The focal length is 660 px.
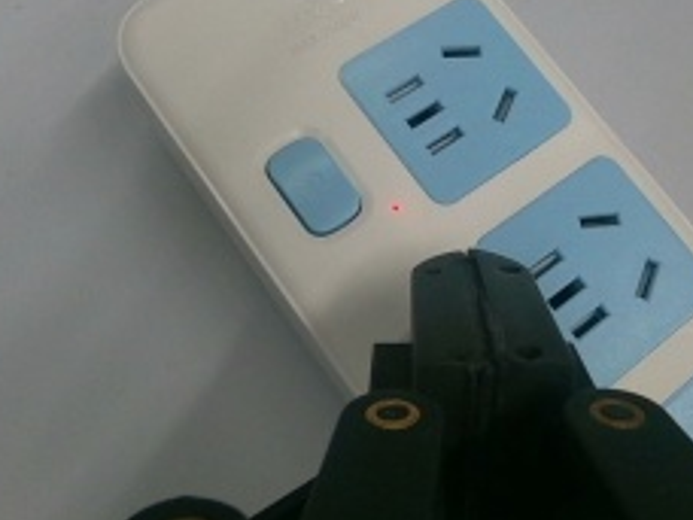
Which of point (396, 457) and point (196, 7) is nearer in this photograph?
point (396, 457)

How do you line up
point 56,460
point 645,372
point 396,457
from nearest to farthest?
point 396,457 < point 645,372 < point 56,460

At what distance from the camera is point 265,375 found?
13.8 cm

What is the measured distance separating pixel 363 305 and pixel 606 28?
0.344ft

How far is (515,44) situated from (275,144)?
5.2 centimetres

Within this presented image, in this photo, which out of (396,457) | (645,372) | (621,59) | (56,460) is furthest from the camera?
(621,59)

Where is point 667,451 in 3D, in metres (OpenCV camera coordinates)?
(0.030, 0.018, 0.060)

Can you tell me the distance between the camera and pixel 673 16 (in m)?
0.17

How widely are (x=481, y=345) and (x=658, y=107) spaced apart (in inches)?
4.45

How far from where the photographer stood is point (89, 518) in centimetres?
13.0

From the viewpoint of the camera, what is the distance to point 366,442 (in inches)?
2.53

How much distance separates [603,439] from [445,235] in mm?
62

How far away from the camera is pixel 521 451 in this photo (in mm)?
74

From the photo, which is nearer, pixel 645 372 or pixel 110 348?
pixel 645 372

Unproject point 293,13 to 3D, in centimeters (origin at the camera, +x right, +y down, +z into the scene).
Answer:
(-1.0, -4.8, 13.0)

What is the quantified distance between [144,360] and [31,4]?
88 millimetres

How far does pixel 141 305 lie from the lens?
141 mm

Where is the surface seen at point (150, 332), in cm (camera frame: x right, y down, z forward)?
(-4.0, 1.5, 14.0)

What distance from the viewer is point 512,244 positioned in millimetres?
118

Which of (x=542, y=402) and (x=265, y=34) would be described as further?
(x=265, y=34)

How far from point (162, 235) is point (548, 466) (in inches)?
3.95

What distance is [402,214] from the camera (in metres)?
0.12

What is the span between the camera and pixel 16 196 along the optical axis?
0.15m
